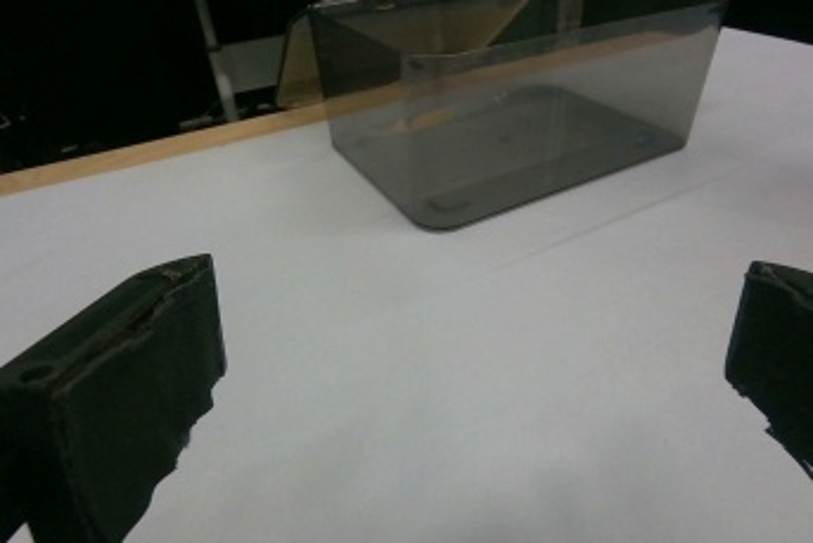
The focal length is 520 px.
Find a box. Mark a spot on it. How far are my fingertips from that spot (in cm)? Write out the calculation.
Where the fingertips would meet: pixel (470, 293), depth ≈ 11.4 cm
Box: pixel (517, 105), depth ≈ 27.2 cm
Ahead = object depth - fingertip depth = 27.2 - 11.4 = 15.8 cm
Right of the fingertips ≈ 3.9 cm
Down from the fingertips ≈ -8.9 cm
Distance = sqrt(ahead^2 + right^2 + down^2) = sqrt(15.8^2 + 3.9^2 + (-8.9)^2) = 18.5 cm
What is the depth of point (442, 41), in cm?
42.1
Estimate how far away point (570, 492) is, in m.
0.171
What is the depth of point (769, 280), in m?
0.078
